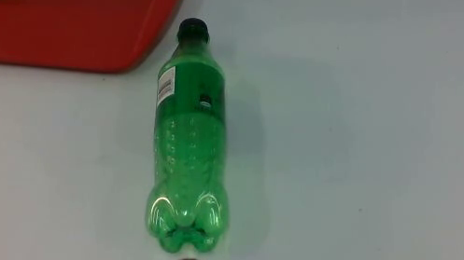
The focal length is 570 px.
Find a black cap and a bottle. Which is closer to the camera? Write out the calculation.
Black cap: pixel (192, 28), depth: about 54.7 cm
Bottle: pixel (187, 209), depth: about 40.7 cm
Depths: 40.7 < 54.7
Closer: bottle
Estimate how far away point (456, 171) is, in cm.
48.6
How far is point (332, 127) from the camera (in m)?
0.520
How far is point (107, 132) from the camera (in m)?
0.520
